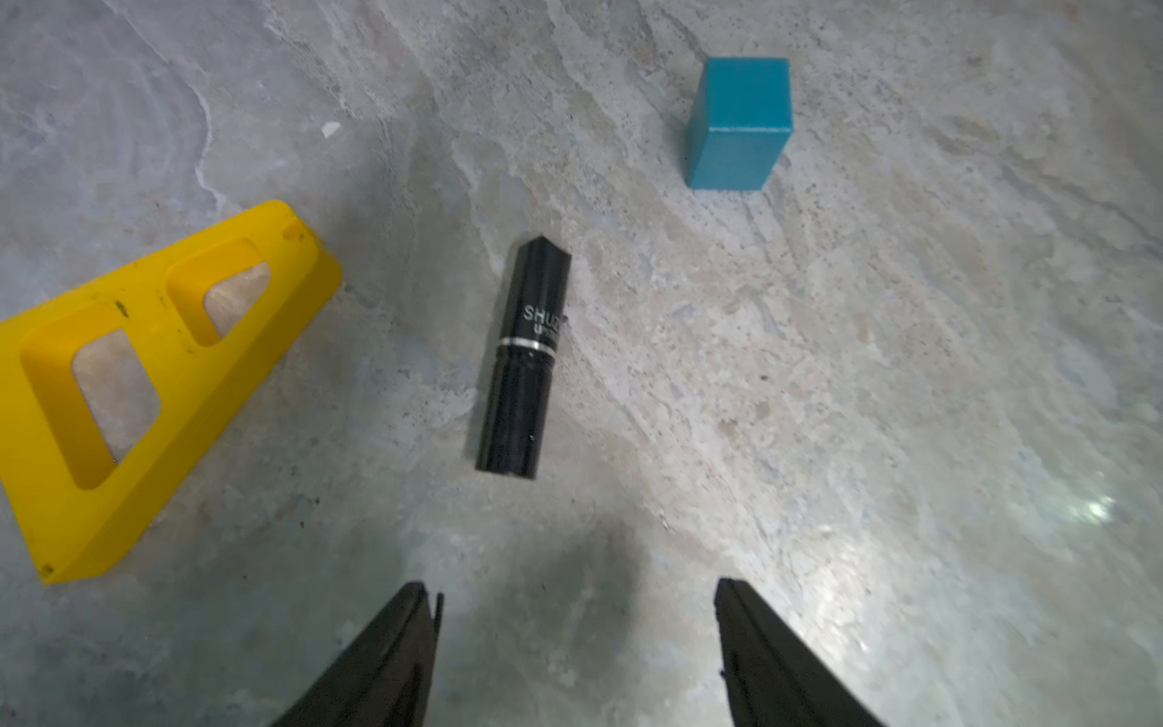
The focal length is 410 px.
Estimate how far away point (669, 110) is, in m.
0.175
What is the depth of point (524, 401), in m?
0.130
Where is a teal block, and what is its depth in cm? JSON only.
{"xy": [739, 122], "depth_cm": 13.8}
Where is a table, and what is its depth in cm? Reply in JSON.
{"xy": [881, 377], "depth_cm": 14.3}
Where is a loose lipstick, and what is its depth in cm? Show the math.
Location: (522, 359)
Edges: (505, 474), (547, 239)
Span in the image = √((547 − 505)² + (474 − 239)²) = 239 px
Actual span ≈ 7.5 cm
Depth = focal length × actual span / span in the image = 410 × 7.5 / 239 = 12.9 cm
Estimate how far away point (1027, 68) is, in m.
0.172
